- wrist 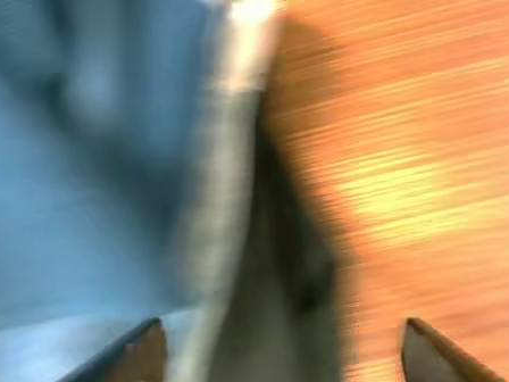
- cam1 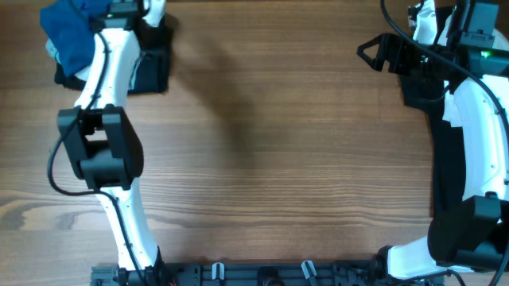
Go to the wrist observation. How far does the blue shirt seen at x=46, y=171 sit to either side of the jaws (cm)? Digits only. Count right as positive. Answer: -10
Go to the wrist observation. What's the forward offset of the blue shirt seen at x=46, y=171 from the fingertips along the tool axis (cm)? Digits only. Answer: 8
